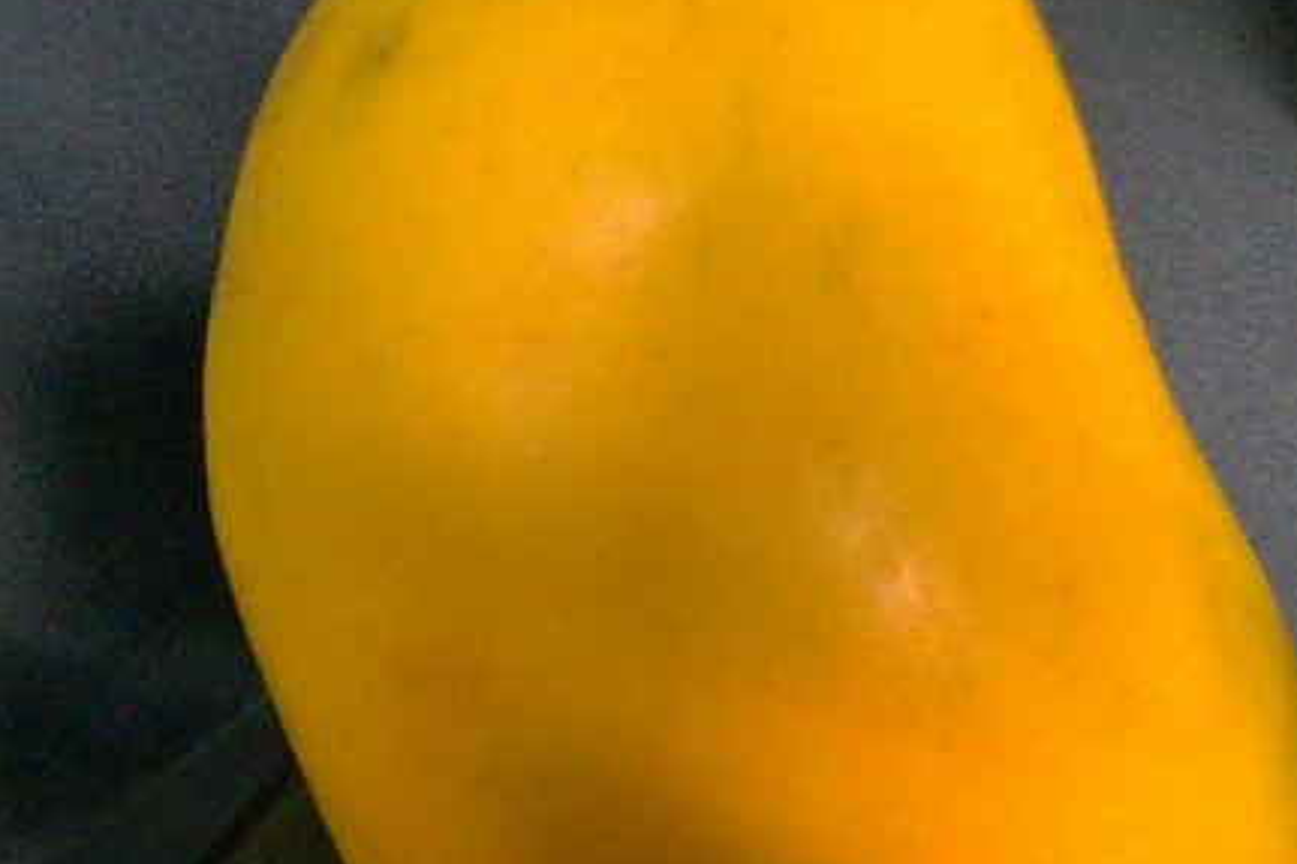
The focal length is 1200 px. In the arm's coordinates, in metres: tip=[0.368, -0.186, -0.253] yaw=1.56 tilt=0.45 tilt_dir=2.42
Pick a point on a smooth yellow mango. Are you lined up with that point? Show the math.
Smooth yellow mango: at (738, 432)
Where the gripper would land: (859, 626)
Error right in the image ~ -0.020 m
Error up in the image ~ 0.026 m
Image right, in the arm's axes = (cos(yaw), sin(yaw)) = (cos(1.56), sin(1.56)) = (0.011, 1.000)
Image up, in the arm's axes = (-sin(yaw), cos(yaw)) = (-1.000, 0.011)
Move = error right * image right + error up * image up = -0.020 * (0.011, 1.000) + 0.026 * (-1.000, 0.011) = (-0.026, -0.020) m
Goal = tip + move = (0.368, -0.186) + (-0.026, -0.020) = (0.342, -0.206) m
Length of the move = sqrt((-0.026)**2 + (-0.020)**2) = 0.033 m
Lined up (within 0.02 m)? 0.033 >= 0.02, so no
